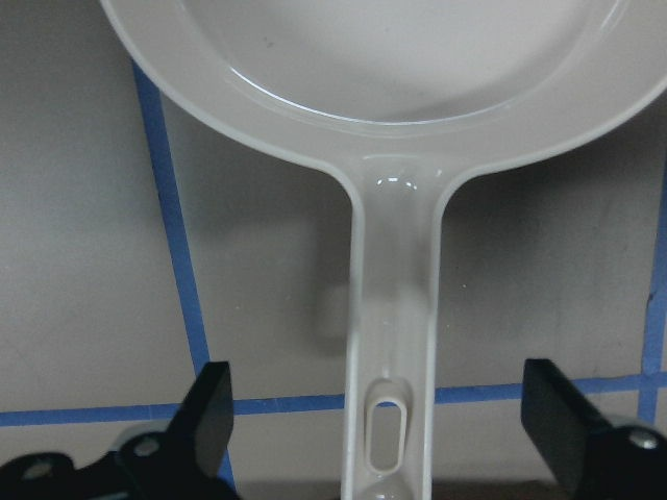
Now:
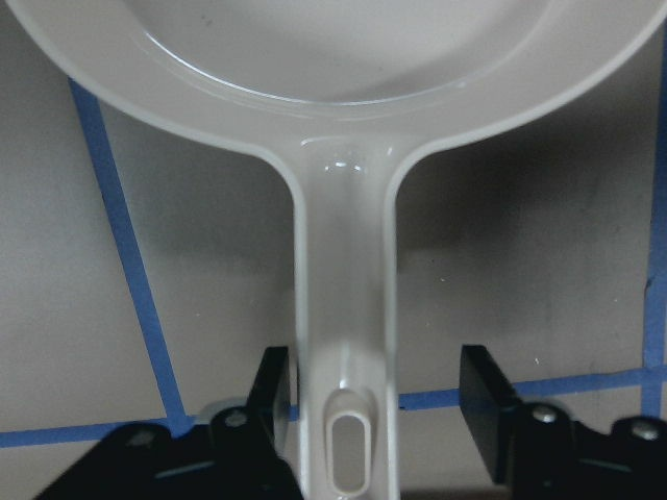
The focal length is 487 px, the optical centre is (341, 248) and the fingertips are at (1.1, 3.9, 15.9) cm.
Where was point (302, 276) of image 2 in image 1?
[359, 279]
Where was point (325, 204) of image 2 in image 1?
[376, 214]
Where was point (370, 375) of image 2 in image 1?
[408, 368]
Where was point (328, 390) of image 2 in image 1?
[370, 378]
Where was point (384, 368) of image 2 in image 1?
[424, 363]
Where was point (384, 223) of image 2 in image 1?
[431, 235]
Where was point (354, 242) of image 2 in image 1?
[399, 248]
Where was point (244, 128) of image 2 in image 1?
[308, 144]
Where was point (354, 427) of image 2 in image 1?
[392, 413]
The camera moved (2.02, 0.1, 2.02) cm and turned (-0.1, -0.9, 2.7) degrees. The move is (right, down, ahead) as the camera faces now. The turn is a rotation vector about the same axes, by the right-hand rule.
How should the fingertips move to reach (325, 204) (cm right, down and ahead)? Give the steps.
Match in image 1: (376, 214)
Lens distortion: small
Without the rotation = (376, 214) rotated by (0.1, 0.9, -2.7) degrees = (382, 211)
Parallax in x = 382 − 325 = 57 px
Pixels from centre = 382 − 341 = 41 px
Depth = (focal length × move right − pixels from centre × move ahead) / parallax = (487 × 2.02 − 41 × 2.02) / 57 = (983.74 − 82.82) / 57 = 900.92 / 57 = 15.8 cm
Right of the camera = (x − centre x) × depth / focal length = (325 − 341) × 15.8 / 487 = -0.5 cm
Down from the camera = (y − centre y) × depth / focal length = (204 − 248) × 15.8 / 487 = -1.4 cm
From the fingertips = (right, down, depth) − fingertips = (-0.5, -1.4, 15.8) − (1.1, 3.9, 15.9) = (-1.6, -5.3, -0.1) cm
Would closing now pinch that exact spot? no
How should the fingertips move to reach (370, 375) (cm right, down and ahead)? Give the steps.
Match in image 1: (408, 368)
Lens distortion: small
Without the rotation = (408, 368) rotated by (0.1, 0.9, -2.7) degrees = (421, 364)
Parallax in x = 421 − 370 = 51 px
Pixels from centre = 421 − 341 = 80 px
Depth = (focal length × move right − pixels from centre × move ahead) / parallax = (487 × 2.02 − 80 × 2.02) / 51 = (983.74 − 161.6) / 51 = 822.14 / 51 = 16.1 cm
Right of the camera = (x − centre x) × depth / focal length = (370 − 341) × 16.1 / 487 = 1.0 cm
Down from the camera = (y − centre y) × depth / focal length = (375 − 248) × 16.1 / 487 = 4.2 cm
From the fingertips = (right, down, depth) − fingertips = (1.0, 4.2, 16.1) − (1.1, 3.9, 15.9) = (-0.1, 0.3, 0.2) cm
Would closing now pinch that exact spot? yes
